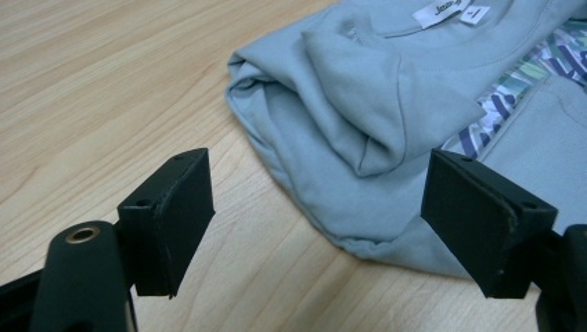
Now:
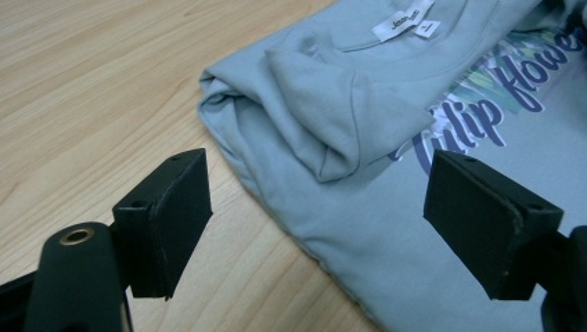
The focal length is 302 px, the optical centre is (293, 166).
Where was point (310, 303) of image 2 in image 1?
[349, 309]
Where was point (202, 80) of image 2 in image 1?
[231, 64]
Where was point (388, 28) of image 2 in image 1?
[431, 13]
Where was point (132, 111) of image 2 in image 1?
[156, 95]
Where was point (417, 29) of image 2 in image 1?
[462, 16]
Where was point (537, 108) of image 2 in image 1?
out of view
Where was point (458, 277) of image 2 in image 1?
hidden
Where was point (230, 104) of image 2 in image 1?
[260, 90]
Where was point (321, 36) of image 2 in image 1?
[361, 19]
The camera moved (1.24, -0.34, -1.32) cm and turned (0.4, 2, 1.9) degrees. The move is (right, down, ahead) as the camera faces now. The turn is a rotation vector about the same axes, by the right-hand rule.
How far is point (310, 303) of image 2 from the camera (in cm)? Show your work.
Match in image 1: (349, 309)
Lens distortion: small
Corrected for the turn = (349, 309) rotated by (-0.4, -2, -1.9) degrees = (343, 309)
Disparity in x = 343 − 310 = 33 px
Pixels from centre = 343 − 293 = 50 px
Depth = (focal length × move right − pixels from centre × move ahead) ÷ disparity = (302 × 1.24 − 50 × (-1.32)) ÷ 33 = (374.48 − (-66)) ÷ 33 = 440.48 ÷ 33 = 13.3 cm
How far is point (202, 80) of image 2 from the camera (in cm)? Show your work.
Match in image 1: (231, 64)
Lens distortion: small
Corrected for the turn = (231, 64) rotated by (-0.4, -2, -1.9) degrees = (217, 68)
Disparity in x = 217 − 202 = 15 px
Pixels from centre = 217 − 293 = -76 px
Depth = (focal length × move right − pixels from centre × move ahead) ÷ disparity = (302 × 1.24 − (-76) × (-1.32)) ÷ 15 = (374.48 − 100.32) ÷ 15 = 274.16 ÷ 15 = 18.3 cm
